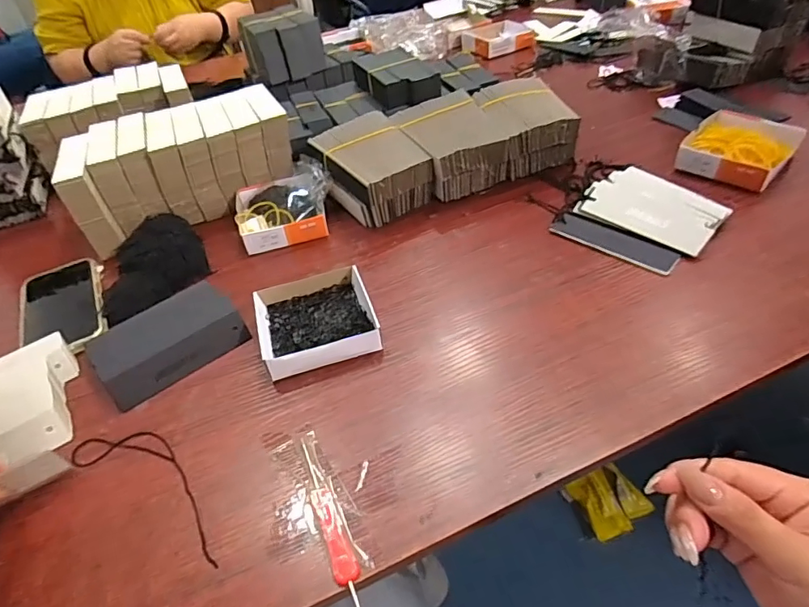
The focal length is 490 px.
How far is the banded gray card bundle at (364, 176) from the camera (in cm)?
61.2
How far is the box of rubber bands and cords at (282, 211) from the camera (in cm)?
60.5
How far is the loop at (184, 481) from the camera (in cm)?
38.0
